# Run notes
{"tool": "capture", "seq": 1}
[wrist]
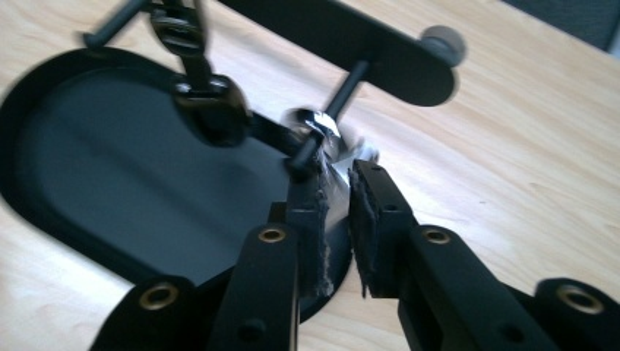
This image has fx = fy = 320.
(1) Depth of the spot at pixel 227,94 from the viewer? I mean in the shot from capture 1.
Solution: It's roughly 0.156 m from the lens.
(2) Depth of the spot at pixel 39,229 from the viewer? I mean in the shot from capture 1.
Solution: Approximately 0.250 m.
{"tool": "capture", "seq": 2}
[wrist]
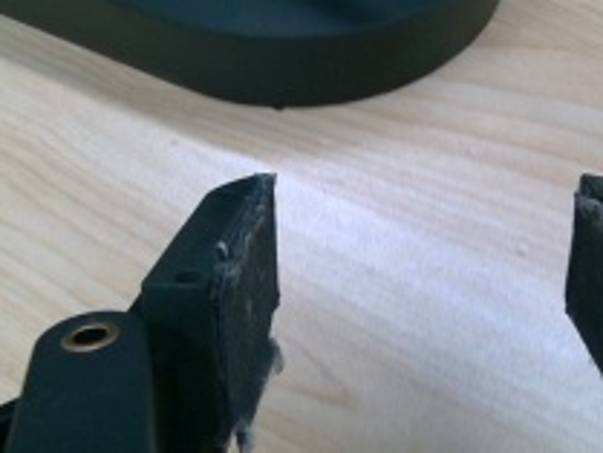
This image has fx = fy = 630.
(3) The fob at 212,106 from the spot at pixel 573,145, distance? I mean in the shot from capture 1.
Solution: Looks like 0.336 m.
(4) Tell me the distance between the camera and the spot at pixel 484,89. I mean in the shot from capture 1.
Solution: 0.311 m or so.
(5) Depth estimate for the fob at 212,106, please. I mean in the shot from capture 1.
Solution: Roughly 0.160 m.
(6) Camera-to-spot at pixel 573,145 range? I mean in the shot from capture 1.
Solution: 0.304 m.
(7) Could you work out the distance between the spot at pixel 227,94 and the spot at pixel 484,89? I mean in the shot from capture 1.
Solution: Close to 0.267 m.
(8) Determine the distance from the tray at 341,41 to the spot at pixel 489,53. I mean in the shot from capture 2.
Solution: Approximately 0.059 m.
